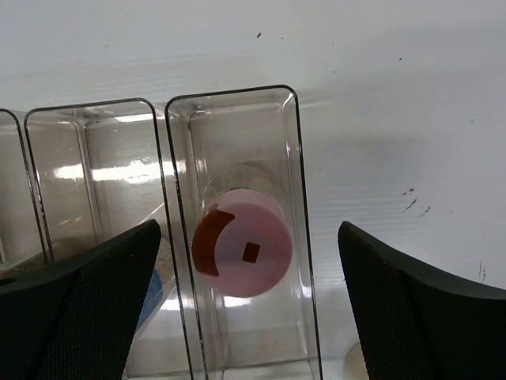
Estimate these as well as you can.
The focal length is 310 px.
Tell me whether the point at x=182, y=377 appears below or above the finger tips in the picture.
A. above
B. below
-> B. below
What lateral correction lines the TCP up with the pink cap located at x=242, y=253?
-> Left by 2 millimetres
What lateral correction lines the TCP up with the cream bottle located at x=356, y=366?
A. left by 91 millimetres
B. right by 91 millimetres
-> B. right by 91 millimetres
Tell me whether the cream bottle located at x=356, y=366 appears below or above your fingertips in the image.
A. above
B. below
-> B. below
